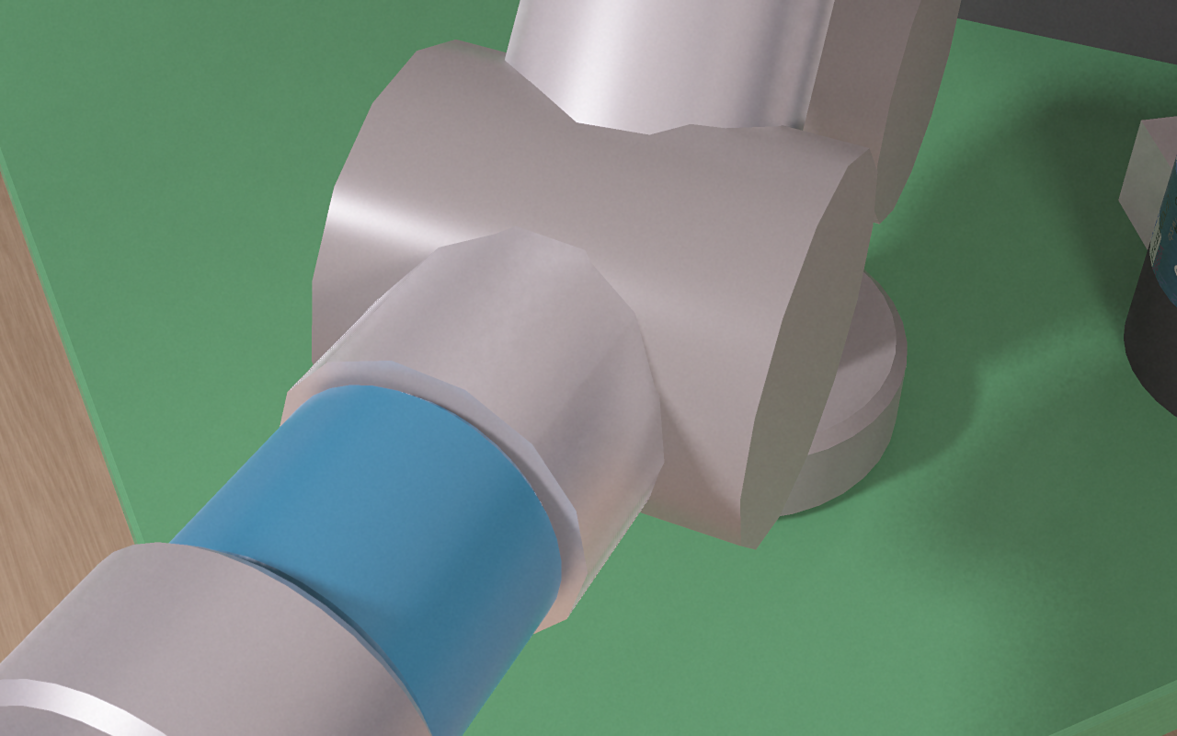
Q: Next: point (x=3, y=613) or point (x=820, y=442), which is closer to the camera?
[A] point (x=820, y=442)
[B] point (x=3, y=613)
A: [A] point (x=820, y=442)
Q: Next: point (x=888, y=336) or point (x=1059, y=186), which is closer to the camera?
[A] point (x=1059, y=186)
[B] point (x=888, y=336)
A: [B] point (x=888, y=336)
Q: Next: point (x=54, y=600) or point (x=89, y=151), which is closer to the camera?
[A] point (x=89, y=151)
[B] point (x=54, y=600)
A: [A] point (x=89, y=151)
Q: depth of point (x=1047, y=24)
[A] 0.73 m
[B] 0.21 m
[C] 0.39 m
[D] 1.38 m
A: [A] 0.73 m
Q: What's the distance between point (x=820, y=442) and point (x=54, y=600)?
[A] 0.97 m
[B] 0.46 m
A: [A] 0.97 m
